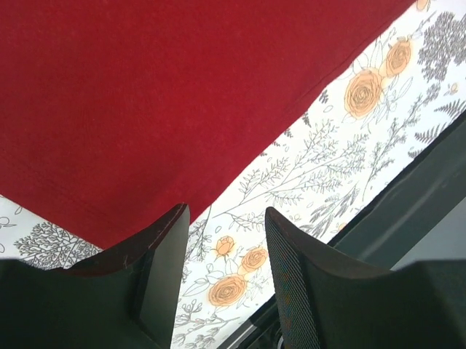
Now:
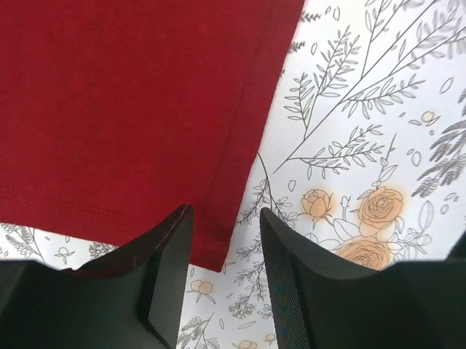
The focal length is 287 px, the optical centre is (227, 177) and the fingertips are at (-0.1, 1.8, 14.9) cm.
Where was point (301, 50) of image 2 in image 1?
[263, 157]
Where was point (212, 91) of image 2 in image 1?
[212, 155]
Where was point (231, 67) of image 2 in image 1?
[228, 148]
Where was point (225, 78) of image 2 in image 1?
[222, 152]
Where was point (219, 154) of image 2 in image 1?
[191, 193]
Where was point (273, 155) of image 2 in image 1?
[218, 207]
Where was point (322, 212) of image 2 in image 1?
[224, 252]
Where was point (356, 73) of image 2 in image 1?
[280, 181]
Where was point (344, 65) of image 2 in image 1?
[277, 174]
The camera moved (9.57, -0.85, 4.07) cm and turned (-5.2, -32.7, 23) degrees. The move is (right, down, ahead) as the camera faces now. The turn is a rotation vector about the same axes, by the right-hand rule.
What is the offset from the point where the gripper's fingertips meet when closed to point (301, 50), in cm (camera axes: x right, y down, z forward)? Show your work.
Match in image 1: (263, 157)
Lens distortion: small
Without the rotation = (263, 157) rotated by (5.2, 32.7, -23) degrees = (441, 65)
Disparity in x = 441 - 301 = 140 px
Pixels from centre = 441 - 227 = 214 px
Depth = (focal length * move right - pixels from centre * move ahead) / disparity = (287 * 9.57 - 214 * 4.07) / 140 = (2746.59 - 870.98) / 140 = 1875.61 / 140 = 13.4 cm
Right of the camera = (x - centre x) * depth / focal length = (301 - 227) * 13.4 / 287 = 3.5 cm
Down from the camera = (y - centre y) * depth / focal length = (50 - 177) * 13.4 / 287 = -5.9 cm
Offset = (right, down, depth) - fingertips = (3.5, -5.9, 13.4) - (-0.1, 1.8, 14.9) = (3.6, -7.7, -1.5) cm
Between the fingers? no
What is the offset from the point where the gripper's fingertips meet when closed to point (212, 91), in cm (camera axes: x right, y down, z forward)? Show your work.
Match in image 1: (212, 155)
Lens distortion: small
Without the rotation = (212, 155) rotated by (5.2, 32.7, -23) degrees = (371, 96)
Disparity in x = 371 - 212 = 159 px
Pixels from centre = 371 - 227 = 144 px
Depth = (focal length * move right - pixels from centre * move ahead) / disparity = (287 * 9.57 - 144 * 4.07) / 159 = (2746.59 - 586.08) / 159 = 2160.51 / 159 = 13.6 cm
Right of the camera = (x - centre x) * depth / focal length = (212 - 227) * 13.6 / 287 = -0.7 cm
Down from the camera = (y - centre y) * depth / focal length = (91 - 177) * 13.6 / 287 = -4.1 cm
Offset = (right, down, depth) - fingertips = (-0.7, -4.1, 13.6) - (-0.1, 1.8, 14.9) = (-0.6, -5.9, -1.3) cm
Between the fingers? no
